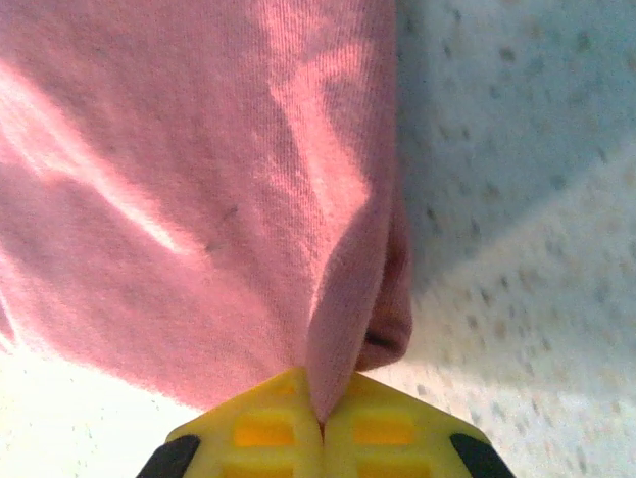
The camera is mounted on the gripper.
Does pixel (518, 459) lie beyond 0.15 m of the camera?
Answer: No.
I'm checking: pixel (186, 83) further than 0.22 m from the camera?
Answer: No.
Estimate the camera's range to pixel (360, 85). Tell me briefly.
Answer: About 0.07 m from the camera.
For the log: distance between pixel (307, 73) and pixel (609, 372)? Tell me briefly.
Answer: Best guess: 0.08 m.
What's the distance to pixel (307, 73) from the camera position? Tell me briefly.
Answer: It's about 0.08 m away.
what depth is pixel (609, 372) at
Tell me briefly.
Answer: About 0.08 m.
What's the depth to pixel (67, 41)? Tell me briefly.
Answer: About 0.10 m from the camera.
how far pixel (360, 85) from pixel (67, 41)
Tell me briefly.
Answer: About 0.08 m.
